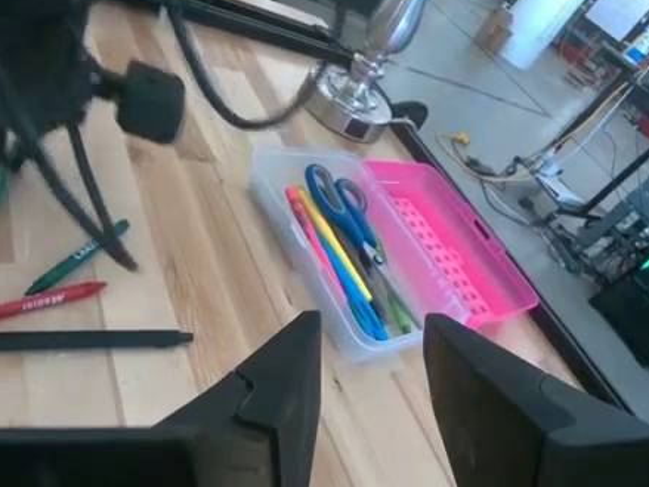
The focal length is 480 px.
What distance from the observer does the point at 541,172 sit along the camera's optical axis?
3341mm

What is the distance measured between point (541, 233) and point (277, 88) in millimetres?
2846

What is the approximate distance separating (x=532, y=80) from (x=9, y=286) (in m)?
5.722

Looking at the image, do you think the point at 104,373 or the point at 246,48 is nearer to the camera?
the point at 104,373

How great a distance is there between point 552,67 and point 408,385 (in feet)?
18.341

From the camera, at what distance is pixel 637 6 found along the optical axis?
12.417 ft

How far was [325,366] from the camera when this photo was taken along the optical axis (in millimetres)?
350

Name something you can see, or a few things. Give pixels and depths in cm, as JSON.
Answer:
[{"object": "black pencil", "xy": [42, 341], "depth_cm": 26.0}]

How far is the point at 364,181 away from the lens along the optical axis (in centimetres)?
50.2

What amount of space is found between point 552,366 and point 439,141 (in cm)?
299.0

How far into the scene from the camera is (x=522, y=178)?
338.3cm

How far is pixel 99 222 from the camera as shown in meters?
0.328

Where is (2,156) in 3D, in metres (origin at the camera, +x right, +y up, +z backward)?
(-0.213, 0.058, -0.317)

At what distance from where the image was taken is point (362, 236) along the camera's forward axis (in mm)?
442

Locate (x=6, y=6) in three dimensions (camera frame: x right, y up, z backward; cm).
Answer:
(-15.1, 11.2, -22.9)

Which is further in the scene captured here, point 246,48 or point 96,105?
point 246,48

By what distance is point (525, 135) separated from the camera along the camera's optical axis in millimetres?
4337

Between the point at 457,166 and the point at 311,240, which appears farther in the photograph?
the point at 457,166
